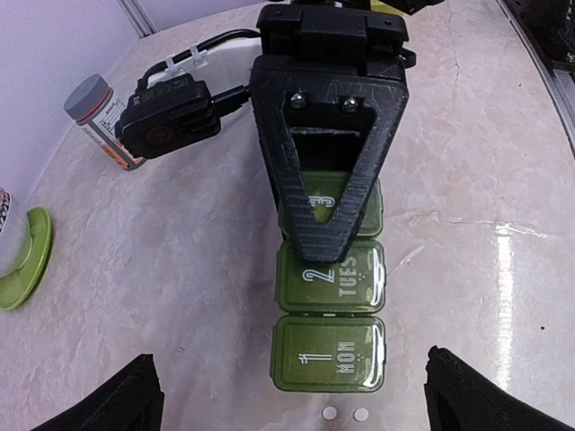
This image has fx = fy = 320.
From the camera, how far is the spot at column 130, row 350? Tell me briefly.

Somewhere near 221 mm.

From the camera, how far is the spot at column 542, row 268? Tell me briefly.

Somewhere near 163 mm.

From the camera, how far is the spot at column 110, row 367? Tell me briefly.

Somewhere near 218 mm.

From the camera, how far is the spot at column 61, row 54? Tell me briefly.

Somewhere near 447 mm.

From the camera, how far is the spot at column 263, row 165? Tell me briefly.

Somewhere near 274 mm.

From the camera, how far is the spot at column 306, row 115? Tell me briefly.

Somewhere near 126 mm.

